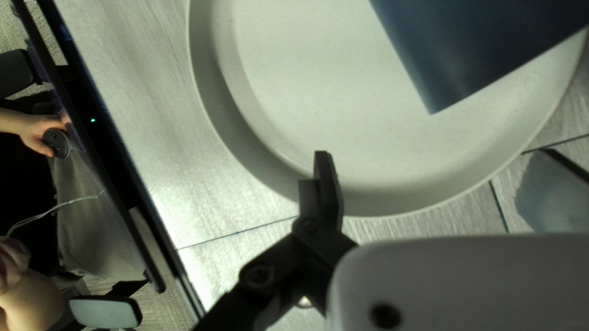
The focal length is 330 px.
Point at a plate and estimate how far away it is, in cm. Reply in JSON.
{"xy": [307, 91], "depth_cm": 25.8}
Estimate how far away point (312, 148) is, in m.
0.27
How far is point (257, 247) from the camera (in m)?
0.32
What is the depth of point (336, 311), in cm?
7.2
